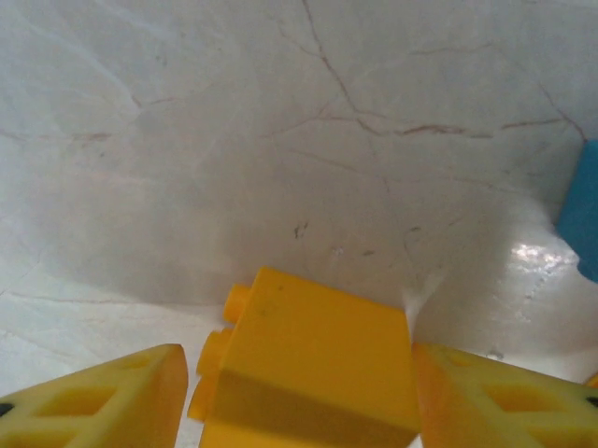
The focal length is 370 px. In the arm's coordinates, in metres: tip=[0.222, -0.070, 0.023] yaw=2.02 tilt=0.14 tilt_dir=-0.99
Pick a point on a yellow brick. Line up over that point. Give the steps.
Yellow brick: pixel (318, 359)
Going straight down, the gripper lands at: (296, 363)
Error right in the picture ≈ 0.006 m
Error up in the picture ≈ 0.015 m
Picture right, in the arm's axes = (cos(yaw), sin(yaw)) = (cos(2.02), sin(2.02)) = (-0.434, 0.901)
Picture up, in the arm's axes = (-sin(yaw), cos(yaw)) = (-0.901, -0.434)
Move = error right × picture right + error up × picture up = 0.006 × (-0.434, 0.901) + 0.015 × (-0.901, -0.434) = (-0.016, -0.001) m
Target = tip + move = (0.222, -0.070) + (-0.016, -0.001) = (0.206, -0.071) m
Length of the move = √((-0.016)² + (-0.001)²) = 0.016 m
Lined up before moving (within 0.02 m)? 0.016 < 0.02, so yes
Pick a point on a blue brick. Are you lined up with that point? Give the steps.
Blue brick: pixel (581, 224)
Going straight down, the gripper lands at: (296, 363)
Error right in the picture ≈ 0.053 m
Error up in the picture ≈ 0.042 m
Picture right, in the arm's axes = (cos(yaw), sin(yaw)) = (cos(2.02), sin(2.02)) = (-0.434, 0.901)
Picture up, in the arm's axes = (-sin(yaw), cos(yaw)) = (-0.901, -0.434)
Move = error right × picture right + error up × picture up = 0.053 × (-0.434, 0.901) + 0.042 × (-0.901, -0.434) = (-0.061, 0.030) m
Target = tip + move = (0.222, -0.070) + (-0.061, 0.030) = (0.161, -0.040) m
Length of the move = √((-0.061)² + 0.030²) = 0.068 m
Lined up (within 0.02 m)? 0.068 ≥ 0.02, so no
